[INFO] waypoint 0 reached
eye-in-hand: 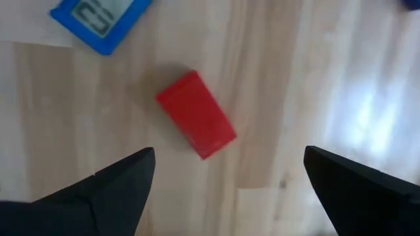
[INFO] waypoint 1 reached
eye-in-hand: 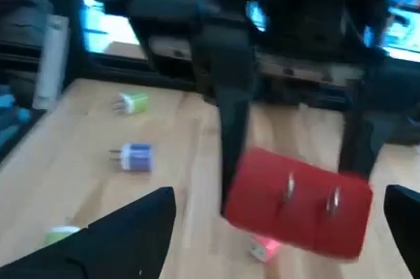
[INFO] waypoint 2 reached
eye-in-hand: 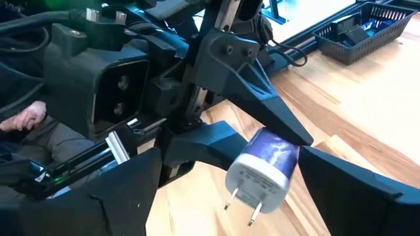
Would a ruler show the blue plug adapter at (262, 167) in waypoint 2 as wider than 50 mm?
no

